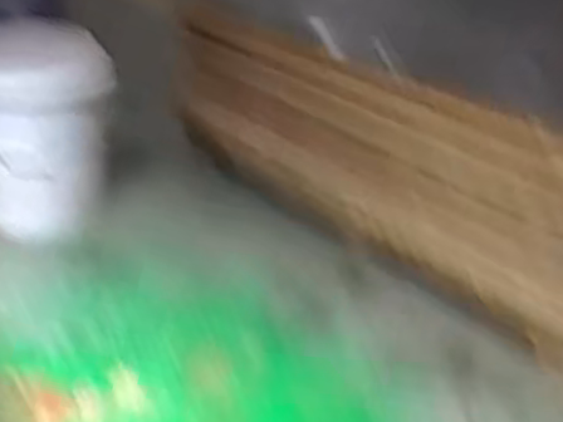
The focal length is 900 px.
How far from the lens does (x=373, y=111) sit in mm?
1632

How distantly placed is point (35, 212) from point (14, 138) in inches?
7.06

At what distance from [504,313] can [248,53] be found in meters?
0.75

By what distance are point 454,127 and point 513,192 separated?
141 millimetres

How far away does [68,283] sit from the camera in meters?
1.69

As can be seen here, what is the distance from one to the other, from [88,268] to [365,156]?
57.7 centimetres

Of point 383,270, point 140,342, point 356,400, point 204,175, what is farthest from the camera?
point 204,175

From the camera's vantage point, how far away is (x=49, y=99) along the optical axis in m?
1.72

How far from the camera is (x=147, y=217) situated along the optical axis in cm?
207.9

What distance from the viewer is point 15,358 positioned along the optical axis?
5.190ft

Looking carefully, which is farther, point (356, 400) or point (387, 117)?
point (387, 117)

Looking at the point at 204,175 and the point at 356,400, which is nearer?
the point at 356,400

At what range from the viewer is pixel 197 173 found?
207.8 cm

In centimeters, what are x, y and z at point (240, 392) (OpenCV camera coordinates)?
(-6.5, 28.9, 142.9)

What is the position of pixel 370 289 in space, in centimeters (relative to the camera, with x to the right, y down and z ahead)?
(16.9, 15.0, 170.9)

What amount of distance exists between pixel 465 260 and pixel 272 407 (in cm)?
42.7

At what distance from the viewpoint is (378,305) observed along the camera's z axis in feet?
5.56

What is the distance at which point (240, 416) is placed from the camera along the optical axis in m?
1.42

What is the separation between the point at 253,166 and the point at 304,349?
656 millimetres

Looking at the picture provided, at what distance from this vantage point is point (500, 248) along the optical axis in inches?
58.91

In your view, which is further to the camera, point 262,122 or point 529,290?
point 262,122

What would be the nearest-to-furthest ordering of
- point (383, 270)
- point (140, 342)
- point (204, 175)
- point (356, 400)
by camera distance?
point (356, 400), point (140, 342), point (383, 270), point (204, 175)

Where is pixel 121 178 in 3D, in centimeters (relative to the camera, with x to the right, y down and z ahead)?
(-38.1, -7.6, 213.0)
